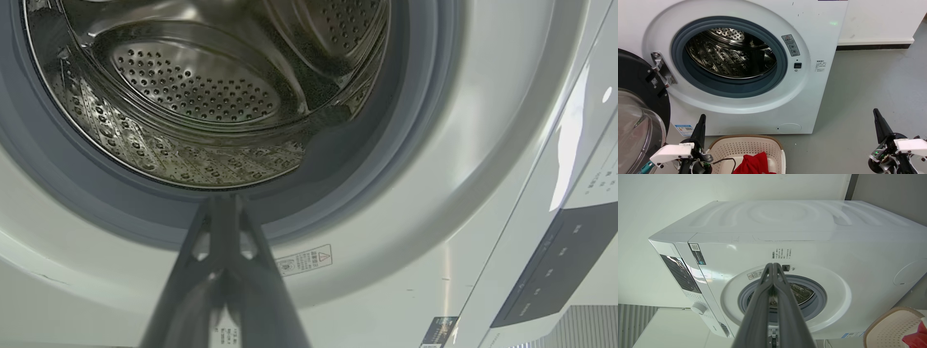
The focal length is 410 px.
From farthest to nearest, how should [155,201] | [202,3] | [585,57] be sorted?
[202,3]
[155,201]
[585,57]

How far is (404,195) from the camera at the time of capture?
35.8 centimetres

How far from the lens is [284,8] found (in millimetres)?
617

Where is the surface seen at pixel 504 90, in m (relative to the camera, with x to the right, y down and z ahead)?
(0.135, -0.058, 0.313)

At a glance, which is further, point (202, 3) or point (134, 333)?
point (202, 3)

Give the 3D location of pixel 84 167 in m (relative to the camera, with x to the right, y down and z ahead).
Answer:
(-0.203, -0.006, 0.340)

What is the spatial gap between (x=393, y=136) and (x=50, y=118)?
29.2cm

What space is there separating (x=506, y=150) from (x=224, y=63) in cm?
47.3

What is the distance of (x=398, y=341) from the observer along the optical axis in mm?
442

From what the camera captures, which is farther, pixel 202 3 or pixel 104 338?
pixel 202 3

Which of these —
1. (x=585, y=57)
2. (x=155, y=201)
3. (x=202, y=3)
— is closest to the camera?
(x=585, y=57)

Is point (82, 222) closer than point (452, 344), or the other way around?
point (82, 222)

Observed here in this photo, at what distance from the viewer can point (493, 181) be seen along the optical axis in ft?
1.12

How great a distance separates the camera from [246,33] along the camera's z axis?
641 mm

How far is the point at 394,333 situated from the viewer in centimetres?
43.3

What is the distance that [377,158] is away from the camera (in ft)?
1.09

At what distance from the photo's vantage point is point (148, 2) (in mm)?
588

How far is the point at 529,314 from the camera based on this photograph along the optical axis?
17.81 inches

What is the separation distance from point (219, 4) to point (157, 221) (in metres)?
0.40

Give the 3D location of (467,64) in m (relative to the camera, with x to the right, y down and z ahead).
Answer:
(0.106, -0.074, 0.302)

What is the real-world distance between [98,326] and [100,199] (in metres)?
0.15

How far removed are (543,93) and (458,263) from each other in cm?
15.8

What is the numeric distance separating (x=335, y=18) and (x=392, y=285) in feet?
1.36
